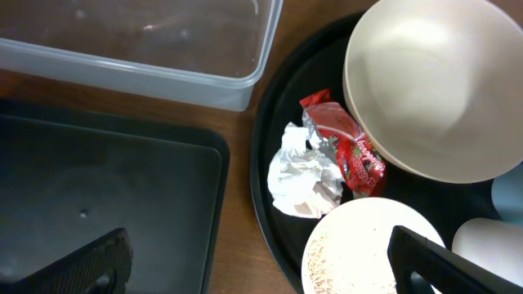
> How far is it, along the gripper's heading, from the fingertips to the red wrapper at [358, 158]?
The red wrapper at [358, 158] lies ahead of the gripper tips, along the gripper axis, by 6in.
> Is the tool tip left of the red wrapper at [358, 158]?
yes
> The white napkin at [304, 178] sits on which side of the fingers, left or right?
From the hand's current position, the white napkin at [304, 178] is to the right.
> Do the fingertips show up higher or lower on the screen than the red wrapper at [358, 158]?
The fingertips are lower in the photo.
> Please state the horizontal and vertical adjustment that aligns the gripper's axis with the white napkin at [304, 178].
The sideways and vertical offset from the gripper's axis to the white napkin at [304, 178] is 2in right and 2in down.
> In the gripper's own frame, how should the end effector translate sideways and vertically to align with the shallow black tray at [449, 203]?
The sideways and vertical offset from the gripper's axis to the shallow black tray at [449, 203] is 8in right and 4in down.
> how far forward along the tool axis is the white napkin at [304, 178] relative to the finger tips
Depth-wise, along the approach, the white napkin at [304, 178] lies in front of the fingers by 5in.
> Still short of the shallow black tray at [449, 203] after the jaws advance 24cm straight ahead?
no
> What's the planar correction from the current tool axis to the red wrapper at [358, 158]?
In the end effector's frame, pointing the fingers straight at the red wrapper at [358, 158] calls for a shift of 4in right and 2in down.
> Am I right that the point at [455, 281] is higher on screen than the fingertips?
No.
